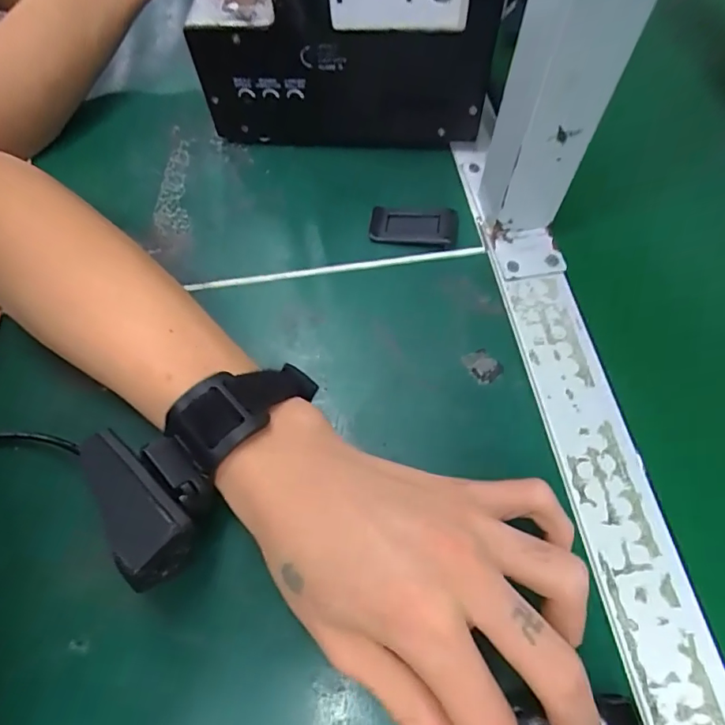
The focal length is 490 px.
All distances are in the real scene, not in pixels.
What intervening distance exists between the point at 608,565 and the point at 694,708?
0.195 feet

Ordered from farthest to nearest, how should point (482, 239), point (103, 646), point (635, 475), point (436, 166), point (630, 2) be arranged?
point (436, 166) → point (482, 239) → point (635, 475) → point (103, 646) → point (630, 2)

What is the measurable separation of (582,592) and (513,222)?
0.687 ft

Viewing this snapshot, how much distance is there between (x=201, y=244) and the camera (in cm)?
32.2

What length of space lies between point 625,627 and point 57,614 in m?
0.25

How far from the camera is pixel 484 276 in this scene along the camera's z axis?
0.985 feet

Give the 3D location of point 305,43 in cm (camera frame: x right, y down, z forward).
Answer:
(-3.4, -19.1, 29.6)

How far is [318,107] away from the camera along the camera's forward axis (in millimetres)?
329

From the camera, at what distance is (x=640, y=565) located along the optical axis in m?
0.23

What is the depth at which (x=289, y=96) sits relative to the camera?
32.1cm

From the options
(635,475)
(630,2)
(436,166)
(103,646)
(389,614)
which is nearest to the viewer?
(389,614)

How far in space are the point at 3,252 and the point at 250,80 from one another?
0.18m

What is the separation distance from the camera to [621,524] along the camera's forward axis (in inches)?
9.31

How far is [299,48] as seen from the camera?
11.61 inches

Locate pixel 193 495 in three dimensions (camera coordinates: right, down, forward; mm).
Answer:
(-72, 57, 210)

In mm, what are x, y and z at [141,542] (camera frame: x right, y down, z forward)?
(-87, 71, 194)

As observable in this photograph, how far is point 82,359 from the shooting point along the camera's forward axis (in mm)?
246

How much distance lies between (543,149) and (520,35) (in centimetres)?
5.5

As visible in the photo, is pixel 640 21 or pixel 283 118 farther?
pixel 283 118

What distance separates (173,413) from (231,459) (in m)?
0.04

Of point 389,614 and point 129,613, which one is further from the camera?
point 129,613

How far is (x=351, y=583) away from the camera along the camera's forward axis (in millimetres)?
174

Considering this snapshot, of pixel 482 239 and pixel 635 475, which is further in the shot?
pixel 482 239
